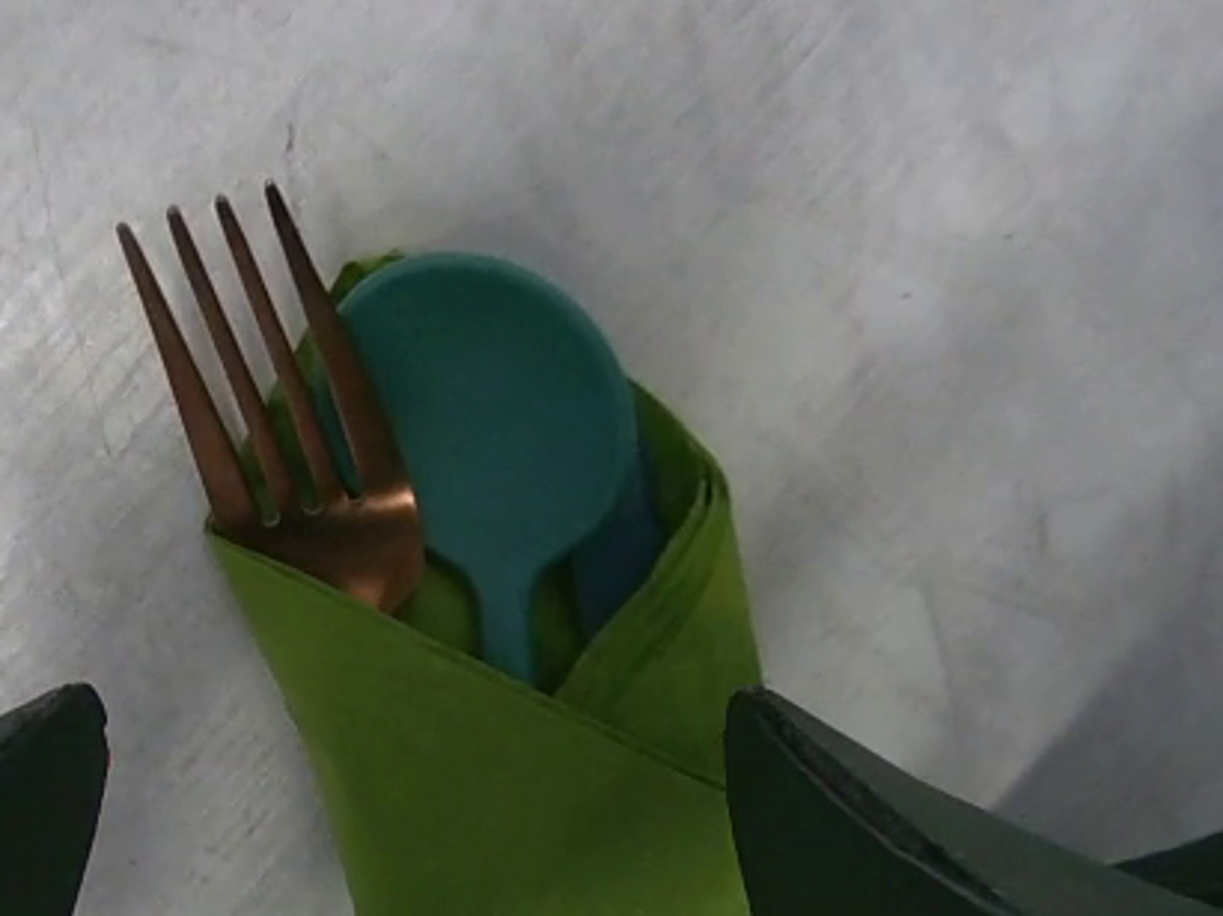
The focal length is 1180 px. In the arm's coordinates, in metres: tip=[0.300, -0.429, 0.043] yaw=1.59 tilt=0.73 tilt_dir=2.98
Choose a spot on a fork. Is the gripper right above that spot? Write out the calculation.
Fork: at (355, 542)
Spot straight below the gripper: (413, 700)
Offset right in the picture ≈ -0.007 m
Offset up in the picture ≈ 0.020 m
Picture right, in the arm's axes = (cos(yaw), sin(yaw)) = (cos(1.59), sin(1.59)) = (-0.019, 1.000)
Picture up, in the arm's axes = (-sin(yaw), cos(yaw)) = (-1.000, -0.019)
Move = offset right · picture right + offset up · picture up = -0.007 · (-0.019, 1.000) + 0.020 · (-1.000, -0.019) = (-0.020, -0.007) m
Goal = tip + move = (0.300, -0.429) + (-0.020, -0.007) = (0.280, -0.436) m
Length of the move = √((-0.020)² + (-0.007)²) = 0.021 m
Lined up (within 0.02 m)? 0.021 ≥ 0.02, so no
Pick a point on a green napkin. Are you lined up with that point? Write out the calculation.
Green napkin: at (534, 840)
Spot straight below the gripper: (413, 700)
Offset right in the picture ≈ 0.017 m
Offset up in the picture ≈ -0.020 m
Picture right, in the arm's axes = (cos(yaw), sin(yaw)) = (cos(1.59), sin(1.59)) = (-0.019, 1.000)
Picture up, in the arm's axes = (-sin(yaw), cos(yaw)) = (-1.000, -0.019)
Move = offset right · picture right + offset up · picture up = 0.017 · (-0.019, 1.000) + (-0.020) · (-1.000, -0.019) = (0.020, 0.017) m
Goal = tip + move = (0.300, -0.429) + (0.020, 0.017) = (0.320, -0.412) m
Length of the move = √(0.020² + 0.017²) = 0.026 m
Lined up (within 0.02 m)? 0.026 ≥ 0.02, so no
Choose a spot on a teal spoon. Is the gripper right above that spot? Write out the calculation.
Teal spoon: at (501, 385)
Spot straight below the gripper: (413, 700)
Offset right in the picture ≈ 0.012 m
Offset up in the picture ≈ 0.041 m
Picture right, in the arm's axes = (cos(yaw), sin(yaw)) = (cos(1.59), sin(1.59)) = (-0.019, 1.000)
Picture up, in the arm's axes = (-sin(yaw), cos(yaw)) = (-1.000, -0.019)
Move = offset right · picture right + offset up · picture up = 0.012 · (-0.019, 1.000) + 0.041 · (-1.000, -0.019) = (-0.041, 0.011) m
Goal = tip + move = (0.300, -0.429) + (-0.041, 0.011) = (0.259, -0.418) m
Length of the move = √((-0.041)² + 0.011²) = 0.042 m
Lined up (within 0.02 m)? 0.042 ≥ 0.02, so no
